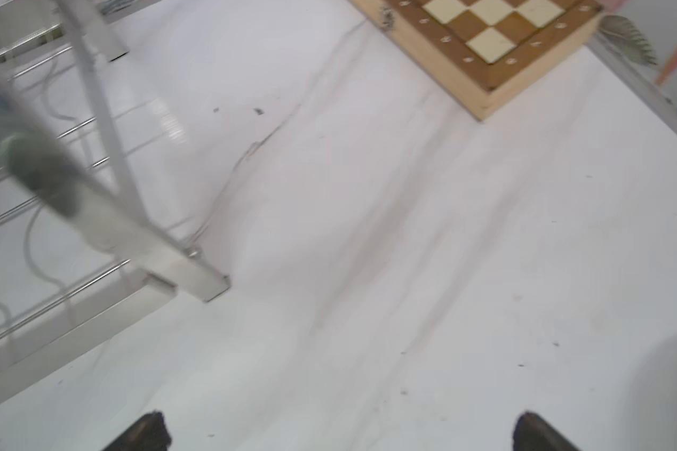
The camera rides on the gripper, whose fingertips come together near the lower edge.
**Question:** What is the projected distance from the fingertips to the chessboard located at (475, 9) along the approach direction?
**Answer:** 27.0cm more.

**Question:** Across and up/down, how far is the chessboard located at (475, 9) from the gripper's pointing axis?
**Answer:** It's 11.7cm right and 10.6cm up in the gripper's frame.

